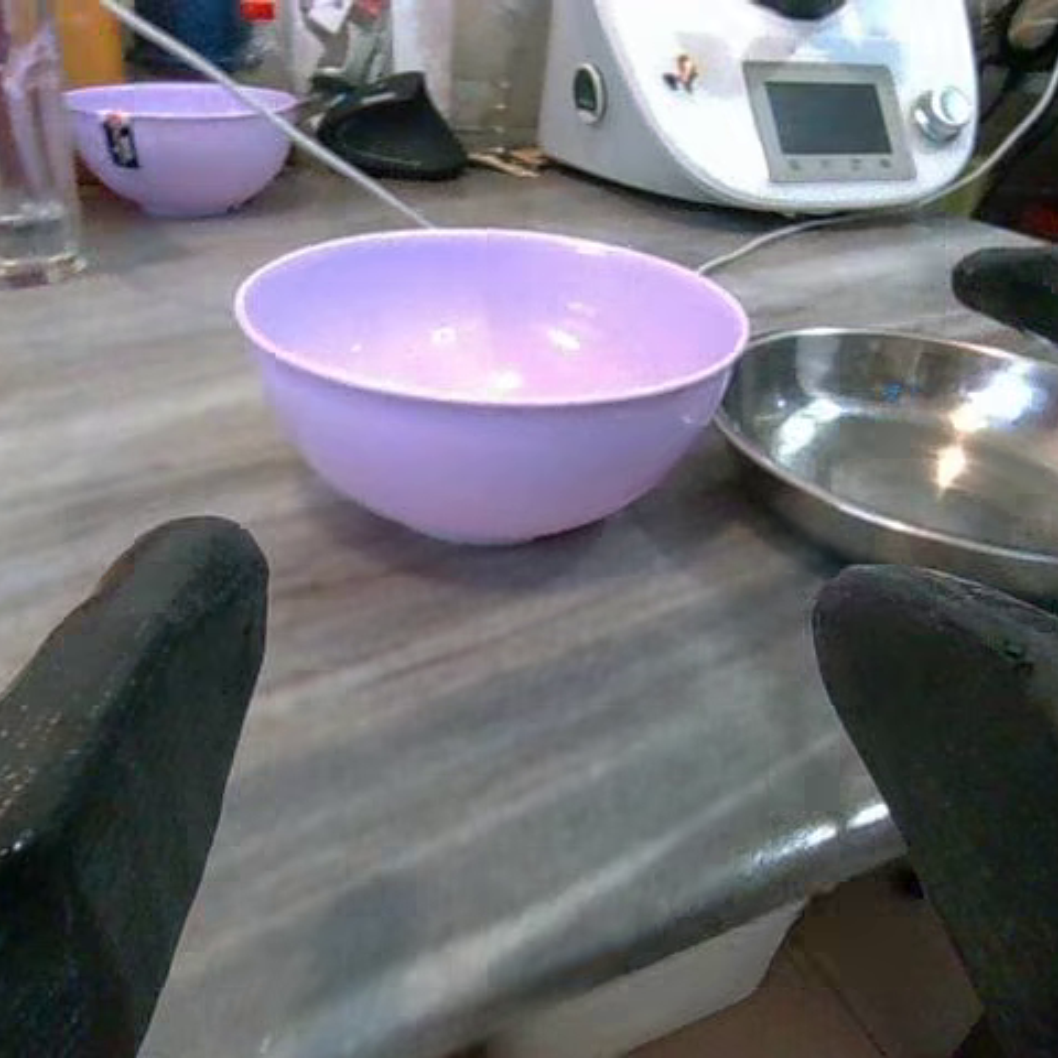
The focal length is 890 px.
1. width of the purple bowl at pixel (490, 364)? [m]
Roughly 0.115m.
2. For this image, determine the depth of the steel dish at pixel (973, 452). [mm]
Roughly 299mm.
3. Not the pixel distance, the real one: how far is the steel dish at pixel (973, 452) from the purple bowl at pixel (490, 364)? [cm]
Roughly 16.6cm.
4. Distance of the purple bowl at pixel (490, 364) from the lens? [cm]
Roughly 30.7cm.
